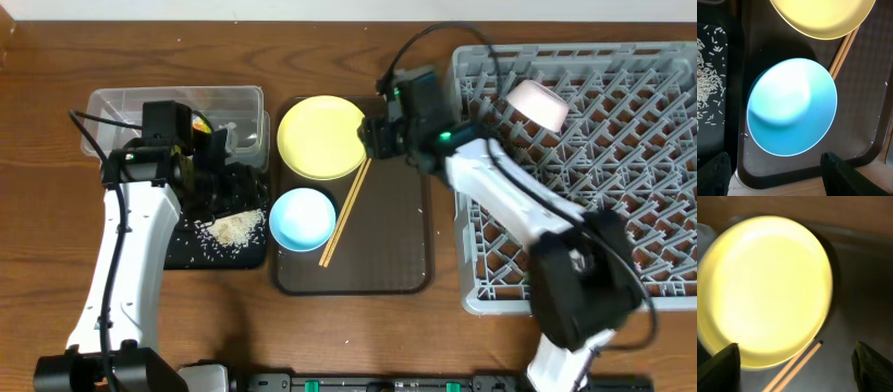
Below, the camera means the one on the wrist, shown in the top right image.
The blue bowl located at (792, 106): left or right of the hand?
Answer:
The lateral correction needed for the blue bowl located at (792, 106) is to the right.
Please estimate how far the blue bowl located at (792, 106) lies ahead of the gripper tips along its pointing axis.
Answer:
For the fingertips to be even with the blue bowl located at (792, 106), the arm must advance 15.4 cm.
